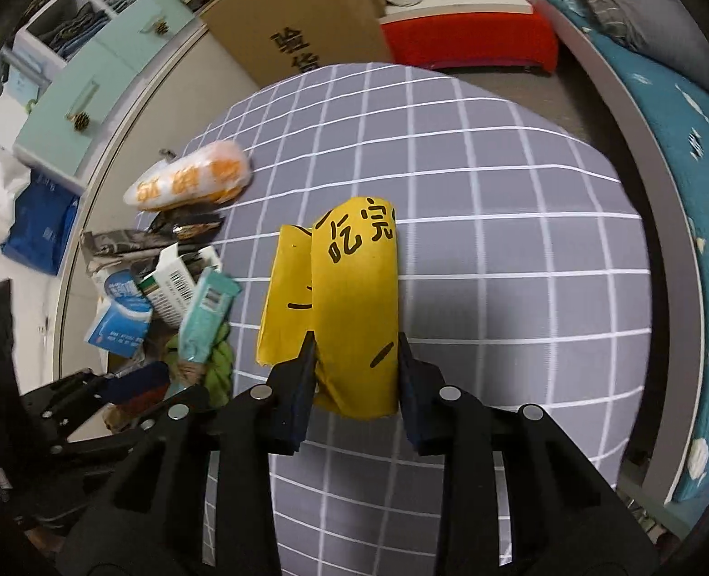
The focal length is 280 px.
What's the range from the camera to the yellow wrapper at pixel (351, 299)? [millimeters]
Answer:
105 millimeters
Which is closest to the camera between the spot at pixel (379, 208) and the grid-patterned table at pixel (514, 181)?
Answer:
the spot at pixel (379, 208)
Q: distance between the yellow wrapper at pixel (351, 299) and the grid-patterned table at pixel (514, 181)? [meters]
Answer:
0.118 meters
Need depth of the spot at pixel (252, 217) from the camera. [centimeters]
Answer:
20.7 centimeters
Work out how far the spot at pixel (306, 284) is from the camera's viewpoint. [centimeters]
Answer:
14.1 centimeters
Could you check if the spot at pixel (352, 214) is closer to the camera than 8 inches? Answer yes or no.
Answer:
yes
